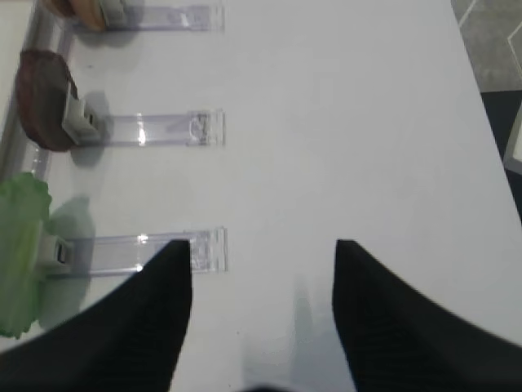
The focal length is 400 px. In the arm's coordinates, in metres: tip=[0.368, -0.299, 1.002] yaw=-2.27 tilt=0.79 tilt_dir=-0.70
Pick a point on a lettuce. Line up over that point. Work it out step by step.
Lettuce: at (18, 246)
Where the gripper would land: (259, 324)
Gap right in the image ≈ -0.171 m
Gap up in the image ≈ 0.047 m
Image right, in the arm's axes = (cos(yaw), sin(yaw)) = (cos(-2.27), sin(-2.27)) = (-0.644, -0.765)
Image up, in the arm's axes = (-sin(yaw), cos(yaw)) = (0.765, -0.644)
Move = gap right · image right + gap up · image up = -0.171 · (-0.644, -0.765) + 0.047 · (0.765, -0.644) = (0.146, 0.101) m
New position = tip + move = (0.368, -0.299) + (0.146, 0.101) = (0.514, -0.198) m
Length of the move = √(0.146² + 0.101²) = 0.178 m
Lined up already (within 0.02 m)? 0.178 ≥ 0.02, so no
